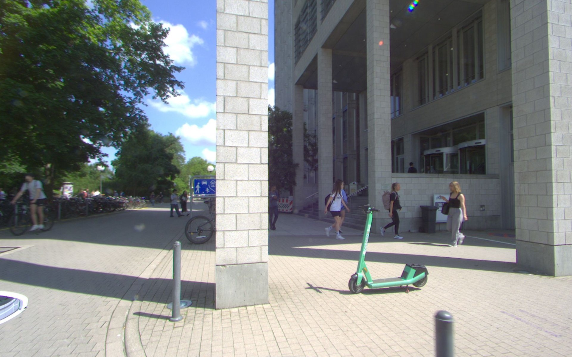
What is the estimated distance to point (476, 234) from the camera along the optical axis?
10123 millimetres

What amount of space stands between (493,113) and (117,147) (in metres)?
22.0

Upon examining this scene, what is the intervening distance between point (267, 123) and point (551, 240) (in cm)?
506

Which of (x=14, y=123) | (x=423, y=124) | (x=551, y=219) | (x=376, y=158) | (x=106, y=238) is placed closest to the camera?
(x=551, y=219)

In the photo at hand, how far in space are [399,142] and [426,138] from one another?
1940 millimetres

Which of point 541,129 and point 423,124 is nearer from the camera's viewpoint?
point 541,129

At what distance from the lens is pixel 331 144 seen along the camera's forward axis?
616 inches

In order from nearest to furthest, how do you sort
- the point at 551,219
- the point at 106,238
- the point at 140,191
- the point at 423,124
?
the point at 551,219
the point at 106,238
the point at 423,124
the point at 140,191

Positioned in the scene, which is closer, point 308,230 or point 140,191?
point 308,230

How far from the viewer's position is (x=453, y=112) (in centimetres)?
1378

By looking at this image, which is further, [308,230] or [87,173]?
[87,173]

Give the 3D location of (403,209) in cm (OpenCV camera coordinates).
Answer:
(418, 89, 1042)

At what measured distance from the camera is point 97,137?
13.5 metres

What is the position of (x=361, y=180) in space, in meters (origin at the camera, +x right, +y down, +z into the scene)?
(5.79, -0.25, 22.51)

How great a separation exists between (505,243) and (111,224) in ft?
47.2

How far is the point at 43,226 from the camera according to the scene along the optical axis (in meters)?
9.72

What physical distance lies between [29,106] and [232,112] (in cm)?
1189

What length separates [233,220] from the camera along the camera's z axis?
3565mm

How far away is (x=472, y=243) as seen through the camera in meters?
8.25

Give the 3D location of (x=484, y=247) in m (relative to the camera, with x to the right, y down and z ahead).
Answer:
(5.12, 1.59, 7.57)

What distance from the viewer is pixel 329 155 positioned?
15.6 meters

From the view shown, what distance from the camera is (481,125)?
13.7m

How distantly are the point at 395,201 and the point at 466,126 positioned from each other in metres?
8.82
